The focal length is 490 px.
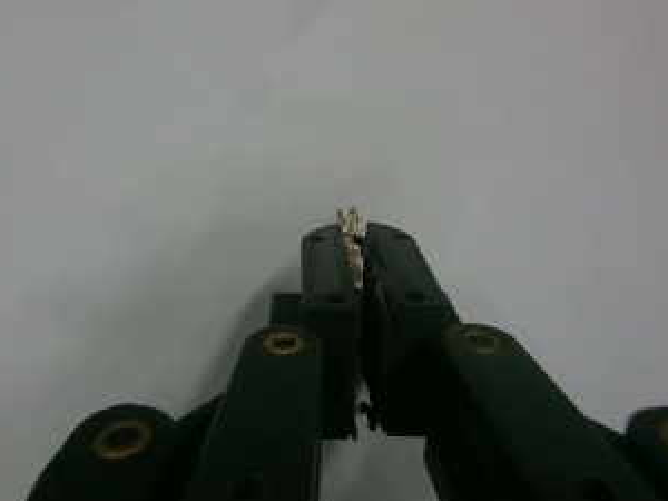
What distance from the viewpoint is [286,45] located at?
0.157 metres

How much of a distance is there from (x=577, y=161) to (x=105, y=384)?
13.9cm

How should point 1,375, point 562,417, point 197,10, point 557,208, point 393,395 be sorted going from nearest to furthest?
point 562,417 < point 393,395 < point 1,375 < point 557,208 < point 197,10

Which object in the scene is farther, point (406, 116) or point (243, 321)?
point (406, 116)

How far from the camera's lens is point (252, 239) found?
0.126m

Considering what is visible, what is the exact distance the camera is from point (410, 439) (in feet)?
0.345

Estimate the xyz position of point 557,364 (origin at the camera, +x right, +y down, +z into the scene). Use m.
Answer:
(0.053, 0.027, 0.117)

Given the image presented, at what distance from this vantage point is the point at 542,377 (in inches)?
2.63

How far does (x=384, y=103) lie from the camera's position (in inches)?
5.85

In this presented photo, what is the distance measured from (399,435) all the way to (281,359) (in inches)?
1.12

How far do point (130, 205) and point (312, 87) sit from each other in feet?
0.215

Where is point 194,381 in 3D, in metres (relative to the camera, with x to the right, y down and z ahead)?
(-0.032, 0.030, 0.110)

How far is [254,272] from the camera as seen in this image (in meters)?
0.122

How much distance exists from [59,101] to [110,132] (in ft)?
0.071

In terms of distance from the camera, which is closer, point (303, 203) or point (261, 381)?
point (261, 381)

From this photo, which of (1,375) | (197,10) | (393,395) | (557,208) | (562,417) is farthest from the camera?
(197,10)

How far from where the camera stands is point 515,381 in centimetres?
6.5

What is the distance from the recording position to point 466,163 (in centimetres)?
14.0

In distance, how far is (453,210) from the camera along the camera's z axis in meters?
0.133

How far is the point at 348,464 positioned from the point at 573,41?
0.151m

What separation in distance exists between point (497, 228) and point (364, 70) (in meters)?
0.066

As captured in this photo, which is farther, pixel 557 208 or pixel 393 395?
pixel 557 208

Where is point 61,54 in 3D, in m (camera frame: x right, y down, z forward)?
(-0.089, -0.064, 0.151)
